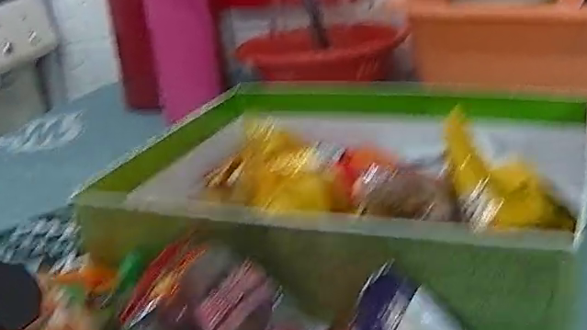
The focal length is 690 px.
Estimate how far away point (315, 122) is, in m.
0.50
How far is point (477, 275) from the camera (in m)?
0.27
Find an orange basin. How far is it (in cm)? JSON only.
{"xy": [574, 58], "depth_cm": 44.0}
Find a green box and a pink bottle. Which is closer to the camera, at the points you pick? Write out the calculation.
Green box: at (354, 269), depth ≈ 29.4 cm
Pink bottle: at (179, 30), depth ≈ 63.6 cm
Comparison: 29.4 < 63.6
Closer: green box
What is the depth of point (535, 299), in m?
0.26
